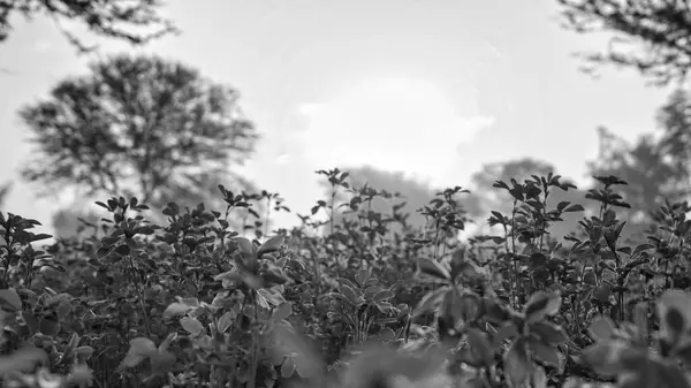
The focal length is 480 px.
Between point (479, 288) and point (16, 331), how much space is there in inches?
44.3

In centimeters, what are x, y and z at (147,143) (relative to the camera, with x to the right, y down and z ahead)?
(-1009, -259, 2450)

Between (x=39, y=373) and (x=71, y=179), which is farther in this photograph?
(x=71, y=179)

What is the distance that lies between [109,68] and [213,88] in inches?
198

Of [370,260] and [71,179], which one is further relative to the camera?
[71,179]

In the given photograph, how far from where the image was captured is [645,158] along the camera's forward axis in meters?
39.6

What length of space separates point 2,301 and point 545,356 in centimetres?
129

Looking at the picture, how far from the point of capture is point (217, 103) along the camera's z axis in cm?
2583

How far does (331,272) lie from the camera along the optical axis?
370 cm

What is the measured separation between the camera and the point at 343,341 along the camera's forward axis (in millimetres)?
2863

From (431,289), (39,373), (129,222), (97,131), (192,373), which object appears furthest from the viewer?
(97,131)

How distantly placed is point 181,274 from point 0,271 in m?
1.53

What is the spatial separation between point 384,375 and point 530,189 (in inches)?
58.3

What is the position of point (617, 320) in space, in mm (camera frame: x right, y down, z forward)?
(1276, 594, 2248)

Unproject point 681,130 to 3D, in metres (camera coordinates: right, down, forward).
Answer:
(11.70, -2.21, 16.72)

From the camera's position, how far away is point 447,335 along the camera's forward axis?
91cm

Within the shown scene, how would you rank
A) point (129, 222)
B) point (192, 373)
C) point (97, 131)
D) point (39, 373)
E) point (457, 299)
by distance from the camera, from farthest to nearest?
point (97, 131) → point (129, 222) → point (192, 373) → point (457, 299) → point (39, 373)

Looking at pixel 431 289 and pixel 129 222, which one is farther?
pixel 431 289

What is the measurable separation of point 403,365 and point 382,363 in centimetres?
2

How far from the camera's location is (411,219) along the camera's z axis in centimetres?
4019

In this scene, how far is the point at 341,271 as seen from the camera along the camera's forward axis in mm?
3580

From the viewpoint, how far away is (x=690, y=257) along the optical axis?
290 cm

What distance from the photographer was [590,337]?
1848mm
